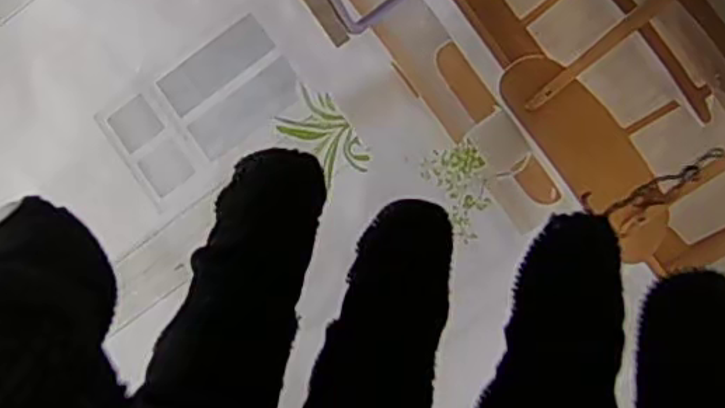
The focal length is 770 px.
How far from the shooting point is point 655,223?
603 millimetres

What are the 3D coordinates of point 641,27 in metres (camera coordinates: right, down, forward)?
(0.209, -0.134, 0.593)

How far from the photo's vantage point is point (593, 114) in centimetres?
60.0

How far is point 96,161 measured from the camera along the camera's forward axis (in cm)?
59.9

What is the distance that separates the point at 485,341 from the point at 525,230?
91 millimetres

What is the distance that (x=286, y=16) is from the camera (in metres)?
0.597

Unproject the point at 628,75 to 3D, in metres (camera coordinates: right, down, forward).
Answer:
(0.200, -0.099, 0.597)

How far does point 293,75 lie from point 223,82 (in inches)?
2.21

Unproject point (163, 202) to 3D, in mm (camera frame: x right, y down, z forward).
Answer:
(-159, -1, 597)

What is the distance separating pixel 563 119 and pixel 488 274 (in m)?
0.131

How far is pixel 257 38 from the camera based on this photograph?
0.597 metres

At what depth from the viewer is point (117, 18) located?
1.979 ft

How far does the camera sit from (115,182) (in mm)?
598

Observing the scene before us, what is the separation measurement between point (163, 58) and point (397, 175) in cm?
20.9

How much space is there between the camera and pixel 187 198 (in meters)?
0.596

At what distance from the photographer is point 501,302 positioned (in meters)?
0.610
